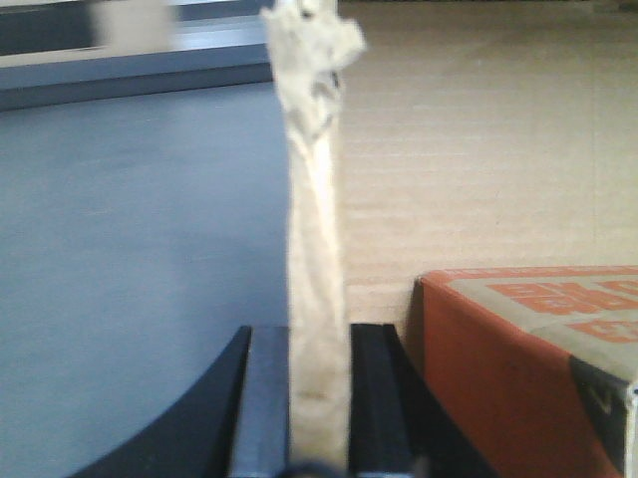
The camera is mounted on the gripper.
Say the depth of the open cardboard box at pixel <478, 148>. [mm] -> I'd say 257 millimeters.
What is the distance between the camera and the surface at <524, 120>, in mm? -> Roughly 260 millimeters.
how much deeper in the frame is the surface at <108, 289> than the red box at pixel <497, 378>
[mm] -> 367 millimeters more distance.
